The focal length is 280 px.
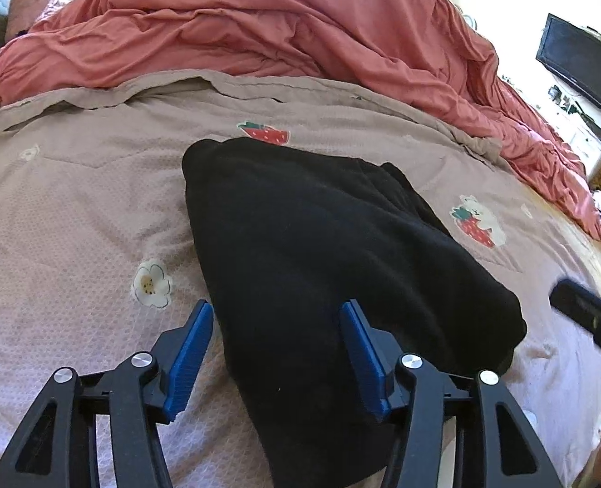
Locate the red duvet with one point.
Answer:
(276,27)

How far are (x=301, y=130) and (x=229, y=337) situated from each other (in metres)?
0.294

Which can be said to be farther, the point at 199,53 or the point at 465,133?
the point at 465,133

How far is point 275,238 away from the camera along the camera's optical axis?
0.476 feet

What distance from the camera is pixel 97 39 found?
27.2 cm

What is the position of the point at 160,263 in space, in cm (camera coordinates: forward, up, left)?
(17.4, -1.4, 9.6)

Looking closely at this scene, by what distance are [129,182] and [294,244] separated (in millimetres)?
181

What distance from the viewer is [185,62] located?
0.372 m

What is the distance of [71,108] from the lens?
0.280 m

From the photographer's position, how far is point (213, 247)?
0.495 feet

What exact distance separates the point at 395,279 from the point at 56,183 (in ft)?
0.997

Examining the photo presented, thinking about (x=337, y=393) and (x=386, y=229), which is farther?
(x=386, y=229)

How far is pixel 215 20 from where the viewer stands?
34.7 centimetres

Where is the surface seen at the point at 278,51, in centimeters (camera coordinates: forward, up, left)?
(43.8, 36.4, 3.3)

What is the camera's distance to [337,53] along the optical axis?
0.433 meters

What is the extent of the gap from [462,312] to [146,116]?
0.391 m

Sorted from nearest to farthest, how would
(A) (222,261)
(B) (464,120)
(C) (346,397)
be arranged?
(C) (346,397)
(A) (222,261)
(B) (464,120)

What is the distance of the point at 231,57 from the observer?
416 millimetres
